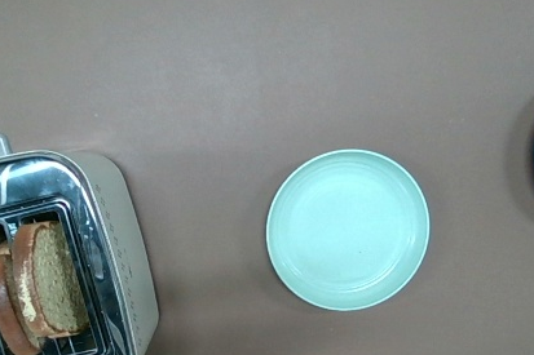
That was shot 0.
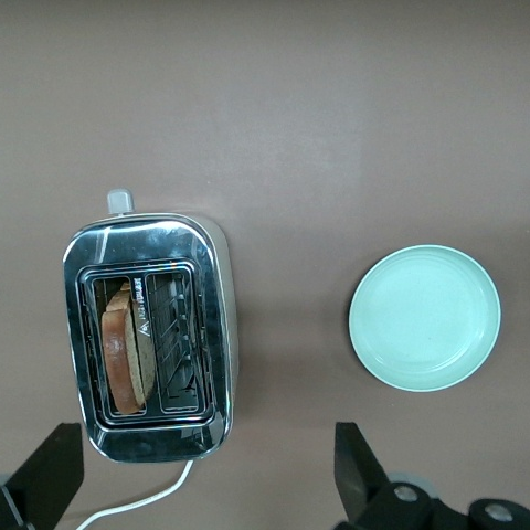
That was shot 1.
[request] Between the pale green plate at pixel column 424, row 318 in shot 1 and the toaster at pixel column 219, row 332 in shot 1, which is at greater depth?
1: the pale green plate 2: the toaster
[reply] 1
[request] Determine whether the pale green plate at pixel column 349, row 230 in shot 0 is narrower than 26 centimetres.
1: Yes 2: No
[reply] 1
